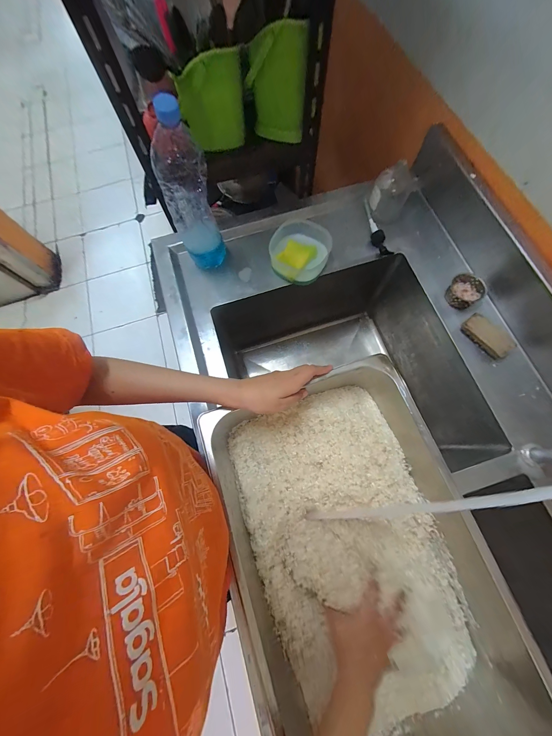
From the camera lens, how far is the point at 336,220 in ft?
2.183

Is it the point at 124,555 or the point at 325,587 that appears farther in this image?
the point at 325,587

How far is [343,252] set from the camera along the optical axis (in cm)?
65.3

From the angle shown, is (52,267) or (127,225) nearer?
(52,267)

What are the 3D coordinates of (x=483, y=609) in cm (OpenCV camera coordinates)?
(32.8, 38.2, 41.4)

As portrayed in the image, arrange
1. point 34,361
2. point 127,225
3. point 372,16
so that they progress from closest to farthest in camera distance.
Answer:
point 34,361 → point 372,16 → point 127,225

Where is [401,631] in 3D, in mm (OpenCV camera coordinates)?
(189, 398, 396)

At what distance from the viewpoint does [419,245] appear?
2.111 feet

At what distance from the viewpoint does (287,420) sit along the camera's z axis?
47.0 cm

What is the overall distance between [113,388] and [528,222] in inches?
30.60

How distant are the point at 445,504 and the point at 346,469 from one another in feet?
0.456

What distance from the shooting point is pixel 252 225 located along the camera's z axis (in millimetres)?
647

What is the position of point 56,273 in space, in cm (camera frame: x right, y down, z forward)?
(-125.5, -54.2, 149.6)

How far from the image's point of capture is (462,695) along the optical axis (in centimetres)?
38.8

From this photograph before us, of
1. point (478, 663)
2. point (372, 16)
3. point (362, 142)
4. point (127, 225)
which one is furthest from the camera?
point (127, 225)

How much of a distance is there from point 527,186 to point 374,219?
0.279m

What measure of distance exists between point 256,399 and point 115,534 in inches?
8.91

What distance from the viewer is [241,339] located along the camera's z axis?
2.715 feet

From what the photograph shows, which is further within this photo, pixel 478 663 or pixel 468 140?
pixel 468 140

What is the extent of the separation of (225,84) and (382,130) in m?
0.495

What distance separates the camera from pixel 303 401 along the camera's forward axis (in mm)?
472

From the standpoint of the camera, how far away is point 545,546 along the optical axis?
1.833 feet

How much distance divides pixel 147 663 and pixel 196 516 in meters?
0.122
